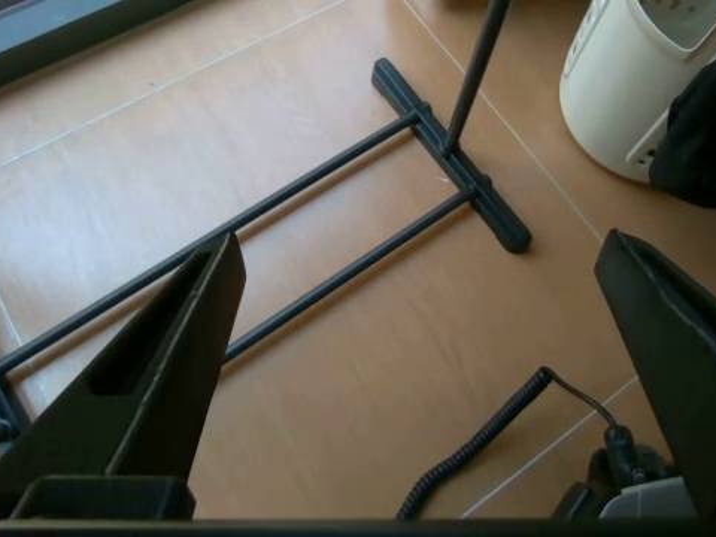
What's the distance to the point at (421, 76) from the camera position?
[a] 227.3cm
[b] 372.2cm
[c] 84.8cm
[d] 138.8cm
[c] 84.8cm

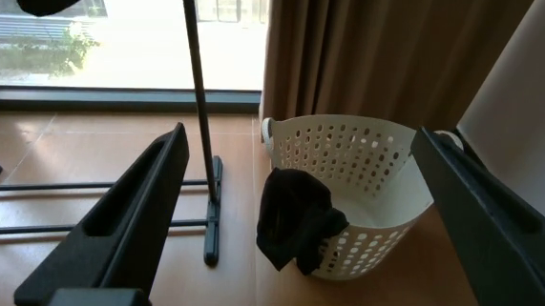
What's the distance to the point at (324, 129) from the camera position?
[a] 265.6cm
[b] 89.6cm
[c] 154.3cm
[b] 89.6cm

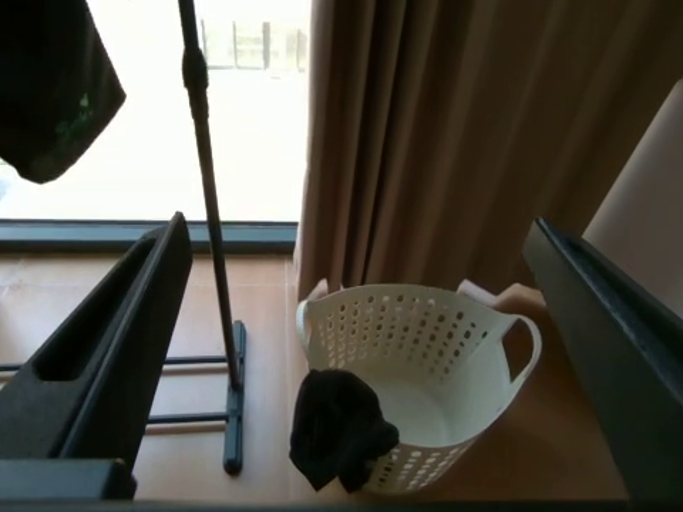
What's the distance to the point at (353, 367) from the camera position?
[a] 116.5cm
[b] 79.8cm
[a] 116.5cm

